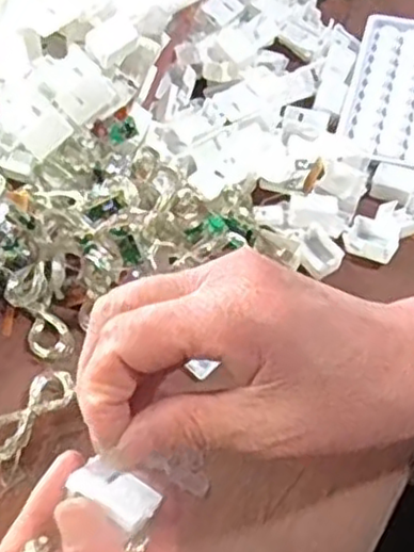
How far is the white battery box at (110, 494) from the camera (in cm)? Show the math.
Edge pixels: (78, 468), (150, 518)
Real size ~ 2.9 cm
Size in pixels = sqrt((150 - 78)**2 + (518 - 468)**2) = 88 px
Focal length ~ 750 px
Depth = focal length * real size / size in pixels = 750 * 2.9 / 88 = 24.7 cm
